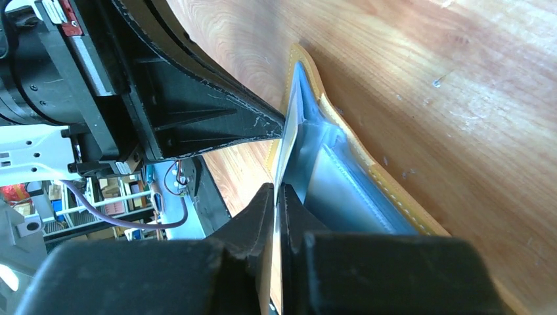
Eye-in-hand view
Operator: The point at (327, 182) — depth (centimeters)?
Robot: 12.7
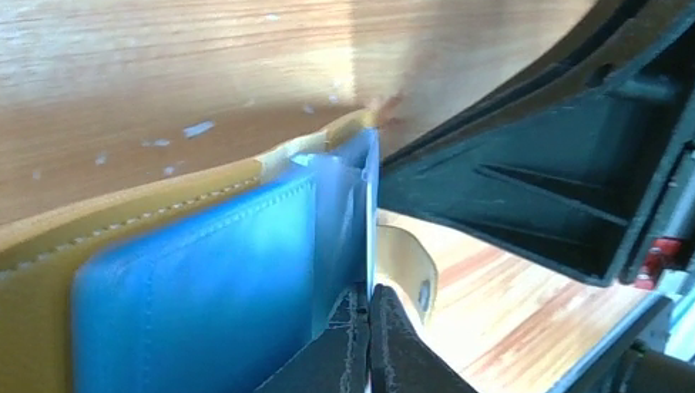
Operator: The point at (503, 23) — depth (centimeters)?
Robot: 25.5
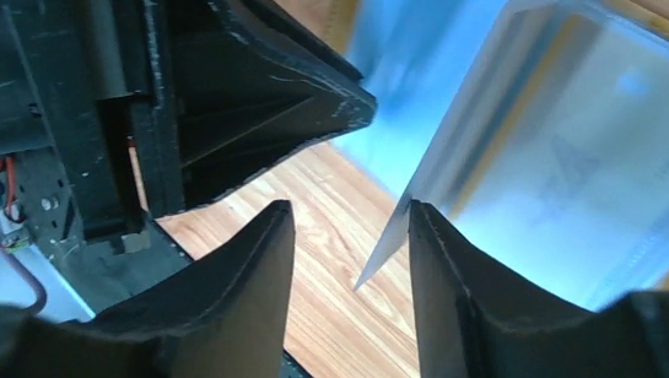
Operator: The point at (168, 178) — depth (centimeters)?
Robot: 14.7
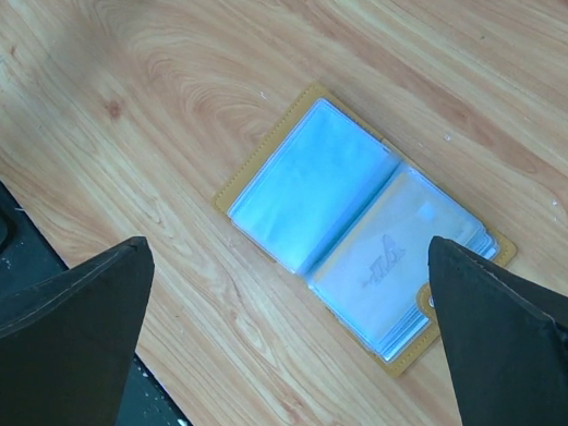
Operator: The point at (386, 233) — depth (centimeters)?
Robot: 27.3
